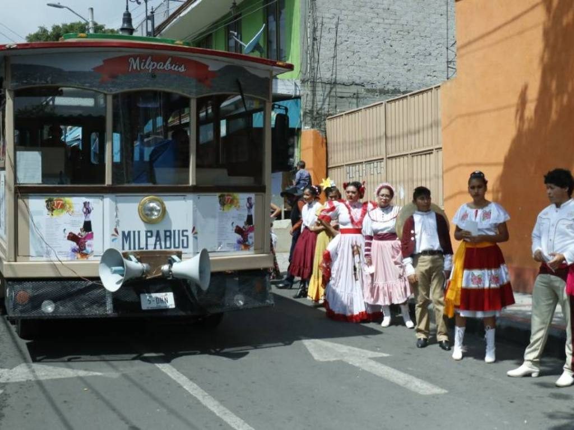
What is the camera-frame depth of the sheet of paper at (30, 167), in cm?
734.0
